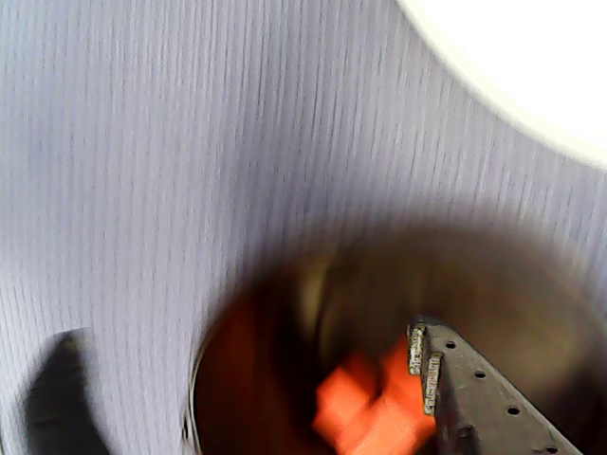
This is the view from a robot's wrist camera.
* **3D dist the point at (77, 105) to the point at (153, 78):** 1.8 inches.
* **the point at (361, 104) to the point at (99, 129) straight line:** 4.9 inches.
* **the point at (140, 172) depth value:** 8.8 inches.
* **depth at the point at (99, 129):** 8.6 inches.
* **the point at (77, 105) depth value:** 8.5 inches.
